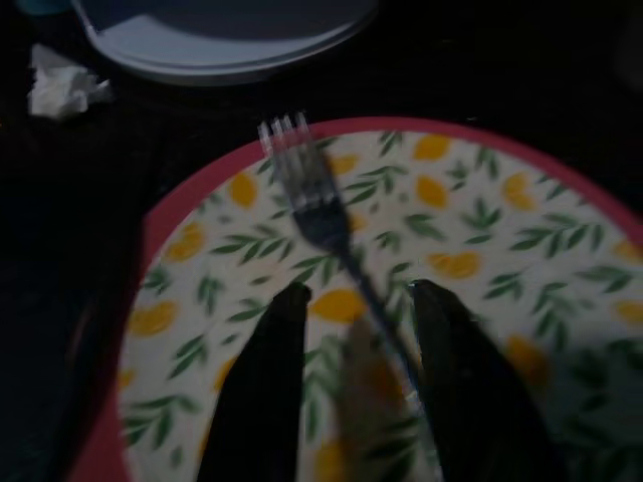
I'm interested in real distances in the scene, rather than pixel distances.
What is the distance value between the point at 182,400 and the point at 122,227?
8.8cm

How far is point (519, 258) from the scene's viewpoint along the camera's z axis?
15.4 cm

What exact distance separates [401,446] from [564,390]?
54 millimetres

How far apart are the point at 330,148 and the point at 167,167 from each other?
0.287 feet

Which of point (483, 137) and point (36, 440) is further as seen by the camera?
point (483, 137)

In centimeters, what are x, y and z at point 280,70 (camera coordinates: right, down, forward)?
(-2.9, -10.5, 25.1)

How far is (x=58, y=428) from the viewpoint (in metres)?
0.124

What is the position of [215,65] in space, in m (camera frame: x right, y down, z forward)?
(-0.070, -0.109, 0.252)

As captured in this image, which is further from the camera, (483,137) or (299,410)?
(483,137)

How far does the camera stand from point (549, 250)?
0.154 metres

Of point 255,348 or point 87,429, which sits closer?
point 255,348

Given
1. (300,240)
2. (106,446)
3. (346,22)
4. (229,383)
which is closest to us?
(229,383)

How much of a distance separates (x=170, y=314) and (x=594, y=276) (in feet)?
0.506

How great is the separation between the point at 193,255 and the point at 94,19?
0.807ft

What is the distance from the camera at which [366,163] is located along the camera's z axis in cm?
19.0

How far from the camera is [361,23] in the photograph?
260 millimetres

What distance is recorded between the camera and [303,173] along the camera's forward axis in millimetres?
187

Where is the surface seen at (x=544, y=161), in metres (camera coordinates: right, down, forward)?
(0.096, -0.035, 0.181)

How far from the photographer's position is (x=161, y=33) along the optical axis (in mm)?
280

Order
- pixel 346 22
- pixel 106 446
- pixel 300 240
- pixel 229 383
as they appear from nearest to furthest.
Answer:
1. pixel 229 383
2. pixel 106 446
3. pixel 300 240
4. pixel 346 22

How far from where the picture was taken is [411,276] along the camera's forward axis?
6.16 inches

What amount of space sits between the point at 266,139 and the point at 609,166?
0.533ft

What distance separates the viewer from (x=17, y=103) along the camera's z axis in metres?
0.261
